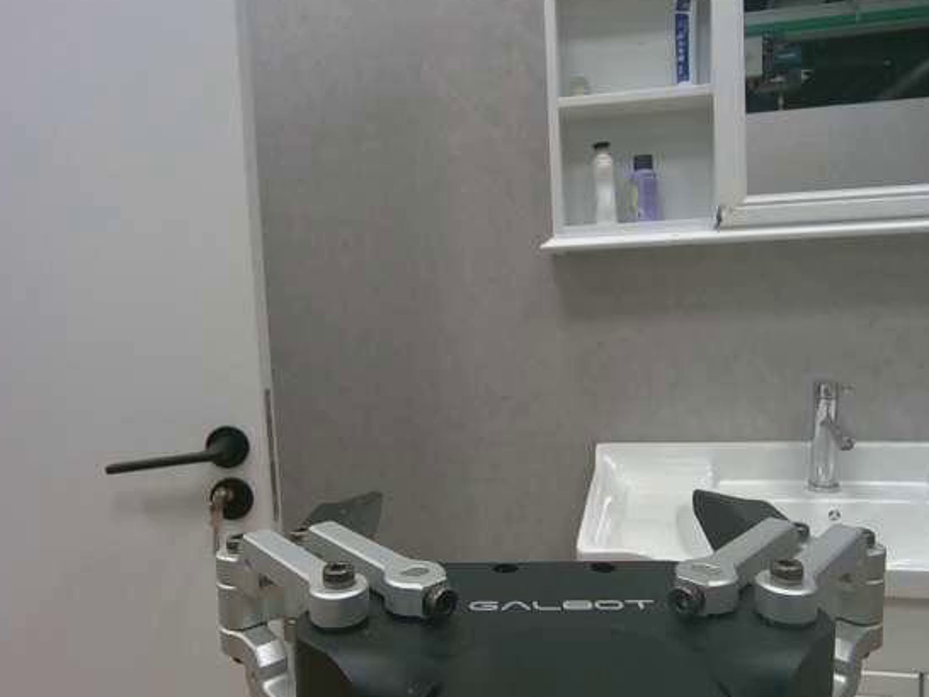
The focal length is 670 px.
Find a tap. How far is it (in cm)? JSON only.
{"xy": [832, 439], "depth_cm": 108.8}
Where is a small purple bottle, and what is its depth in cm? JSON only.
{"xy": [644, 179], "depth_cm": 111.6}
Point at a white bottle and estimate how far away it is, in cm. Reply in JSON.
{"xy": [601, 162], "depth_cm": 112.2}
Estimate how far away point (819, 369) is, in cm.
115.6
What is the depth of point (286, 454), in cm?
135.1
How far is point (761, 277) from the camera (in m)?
1.156
